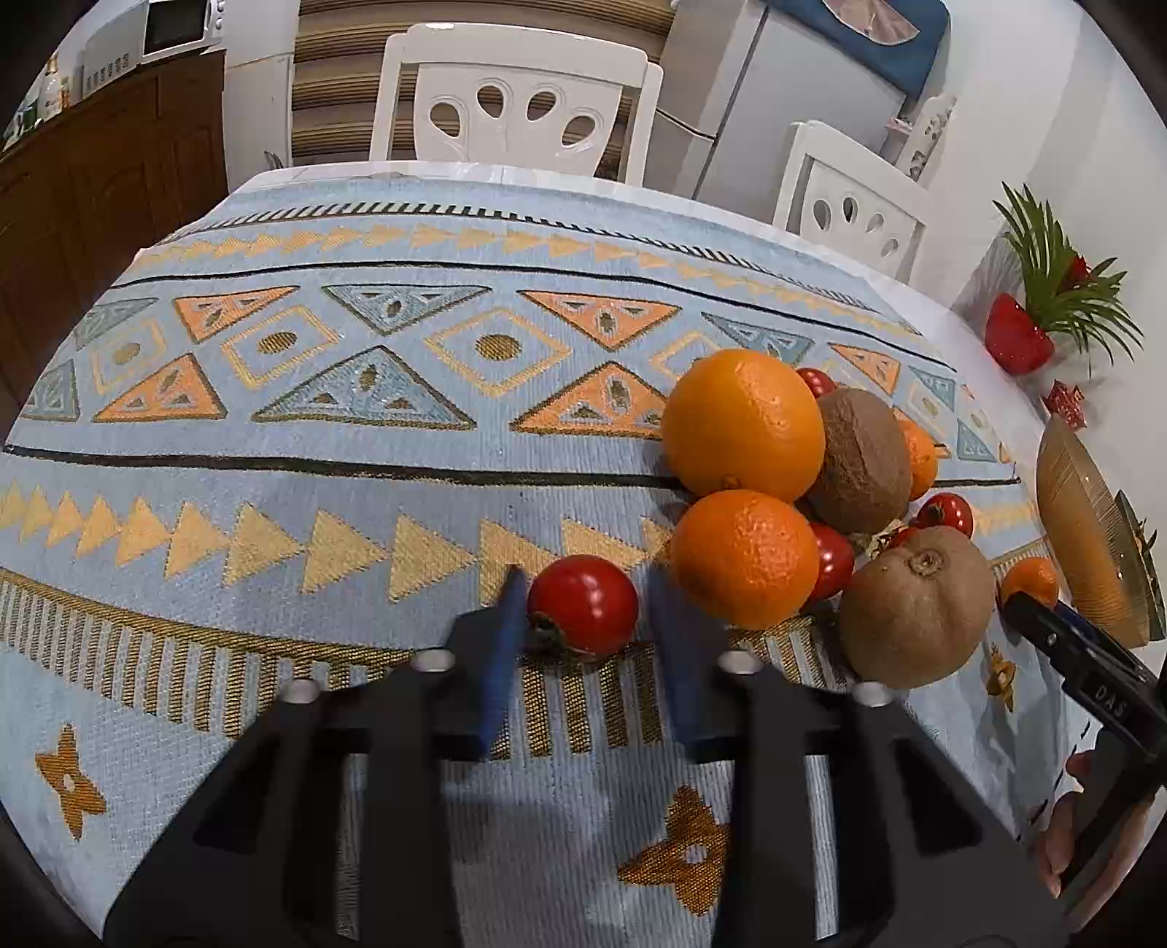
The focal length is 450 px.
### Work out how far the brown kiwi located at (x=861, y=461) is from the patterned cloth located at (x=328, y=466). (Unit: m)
0.189 meters.

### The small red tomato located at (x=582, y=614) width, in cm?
2.8 centimeters.

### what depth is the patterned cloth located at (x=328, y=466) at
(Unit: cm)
13.2 centimeters.

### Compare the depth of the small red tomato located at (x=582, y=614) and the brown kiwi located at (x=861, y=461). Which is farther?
The brown kiwi.

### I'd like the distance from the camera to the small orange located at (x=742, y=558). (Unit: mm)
109 millimeters.

